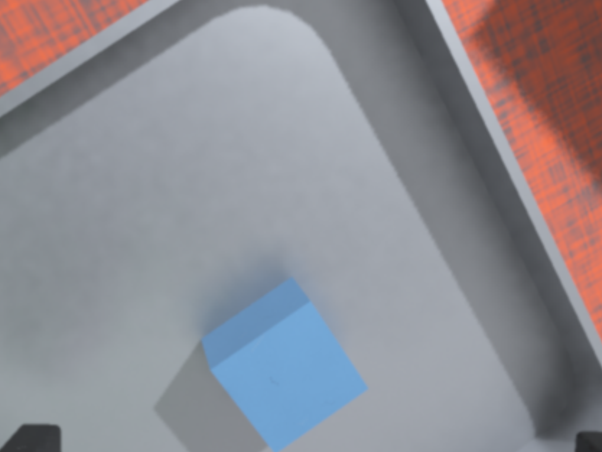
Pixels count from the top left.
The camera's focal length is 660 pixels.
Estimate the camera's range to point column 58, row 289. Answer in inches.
Looks like 6.0in.
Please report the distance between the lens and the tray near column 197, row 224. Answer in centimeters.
15.6cm, roughly.
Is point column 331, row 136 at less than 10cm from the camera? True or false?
false
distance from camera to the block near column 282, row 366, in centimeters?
Roughly 15.4cm from the viewpoint.
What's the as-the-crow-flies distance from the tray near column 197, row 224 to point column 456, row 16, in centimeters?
About 8.1cm.
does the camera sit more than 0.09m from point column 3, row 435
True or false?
true
